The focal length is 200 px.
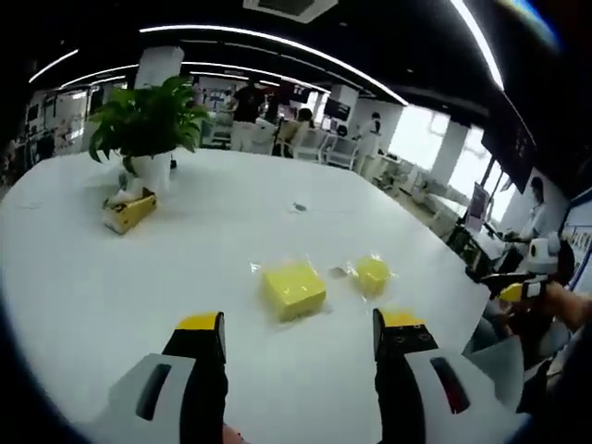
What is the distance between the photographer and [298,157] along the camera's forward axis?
2.743 m

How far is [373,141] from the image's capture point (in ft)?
10.928

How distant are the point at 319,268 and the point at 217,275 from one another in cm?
20.9

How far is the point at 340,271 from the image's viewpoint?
0.419m

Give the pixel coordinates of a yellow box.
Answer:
(129, 212)

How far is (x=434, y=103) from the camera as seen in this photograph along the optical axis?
3.394 metres

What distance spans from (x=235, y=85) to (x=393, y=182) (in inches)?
209.15

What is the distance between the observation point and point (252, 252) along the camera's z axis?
394 millimetres

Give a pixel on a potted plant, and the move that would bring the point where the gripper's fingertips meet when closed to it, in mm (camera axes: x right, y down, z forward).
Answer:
[148, 125], offset (-339, -269, 178)

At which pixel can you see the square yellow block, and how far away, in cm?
[293, 288], 29.3 cm

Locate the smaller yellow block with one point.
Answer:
(372, 274)

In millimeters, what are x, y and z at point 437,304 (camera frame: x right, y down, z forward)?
(363, 218, 391)

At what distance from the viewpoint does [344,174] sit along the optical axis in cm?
121.4

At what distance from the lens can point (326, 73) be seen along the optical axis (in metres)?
4.794

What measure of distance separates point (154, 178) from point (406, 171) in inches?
206.30

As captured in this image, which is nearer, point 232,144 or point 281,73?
point 232,144

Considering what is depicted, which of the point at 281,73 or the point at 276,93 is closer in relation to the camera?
the point at 276,93

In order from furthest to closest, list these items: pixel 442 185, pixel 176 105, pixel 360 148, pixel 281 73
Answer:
pixel 281 73, pixel 442 185, pixel 360 148, pixel 176 105

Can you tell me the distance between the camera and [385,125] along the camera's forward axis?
5232 millimetres

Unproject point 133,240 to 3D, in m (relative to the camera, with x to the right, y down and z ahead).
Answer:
(-0.342, 0.039, 0.294)

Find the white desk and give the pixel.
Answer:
(111, 277)

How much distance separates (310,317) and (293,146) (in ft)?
8.829
